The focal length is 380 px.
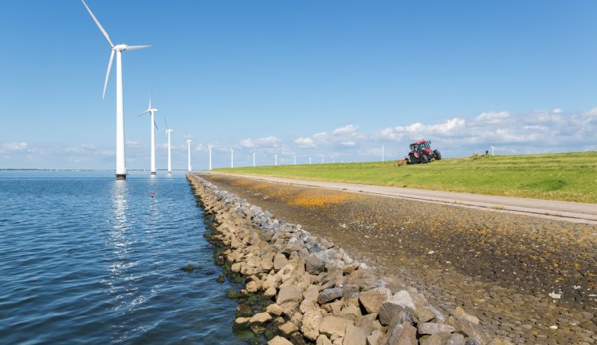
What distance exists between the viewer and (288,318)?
33.2 feet

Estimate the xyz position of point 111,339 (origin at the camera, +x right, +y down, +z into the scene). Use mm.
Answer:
(-4496, 4025, 9081)

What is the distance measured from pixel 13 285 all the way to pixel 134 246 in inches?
290

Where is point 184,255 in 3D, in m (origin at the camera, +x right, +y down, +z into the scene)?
(-5.45, 3.98, 18.06)

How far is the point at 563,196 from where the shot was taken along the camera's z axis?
23.5 m

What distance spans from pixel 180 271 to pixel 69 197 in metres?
50.3

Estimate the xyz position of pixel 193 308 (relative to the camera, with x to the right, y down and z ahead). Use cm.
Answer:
(-309, 399, 1111)

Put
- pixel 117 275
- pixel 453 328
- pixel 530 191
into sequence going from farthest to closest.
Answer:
pixel 530 191 > pixel 117 275 > pixel 453 328

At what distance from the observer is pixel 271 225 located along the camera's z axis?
2016 centimetres

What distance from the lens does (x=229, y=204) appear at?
33.5 meters

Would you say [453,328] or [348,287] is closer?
[453,328]

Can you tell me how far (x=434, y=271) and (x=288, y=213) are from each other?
16.5m

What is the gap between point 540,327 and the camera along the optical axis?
736 cm

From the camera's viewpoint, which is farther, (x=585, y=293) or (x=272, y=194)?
(x=272, y=194)

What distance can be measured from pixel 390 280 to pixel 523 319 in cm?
289

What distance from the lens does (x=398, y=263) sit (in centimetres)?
1240

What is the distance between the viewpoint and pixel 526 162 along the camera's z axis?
42.9 metres

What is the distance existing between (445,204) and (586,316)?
13.9m

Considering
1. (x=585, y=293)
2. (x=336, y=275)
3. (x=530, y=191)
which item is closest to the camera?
(x=585, y=293)

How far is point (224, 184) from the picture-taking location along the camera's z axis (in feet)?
245

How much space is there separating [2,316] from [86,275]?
4.11m

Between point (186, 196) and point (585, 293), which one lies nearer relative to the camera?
point (585, 293)

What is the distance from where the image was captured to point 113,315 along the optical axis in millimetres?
10550
